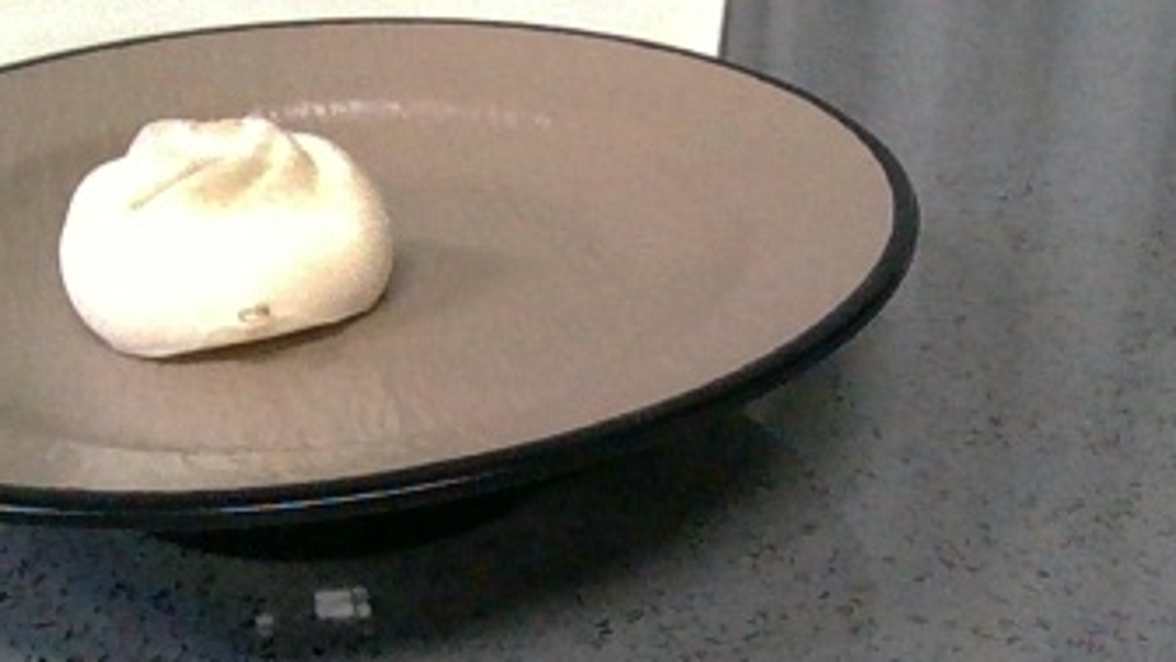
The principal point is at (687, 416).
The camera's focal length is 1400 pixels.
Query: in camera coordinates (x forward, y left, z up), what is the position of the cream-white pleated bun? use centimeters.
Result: [24.0, 7.9, 3.2]
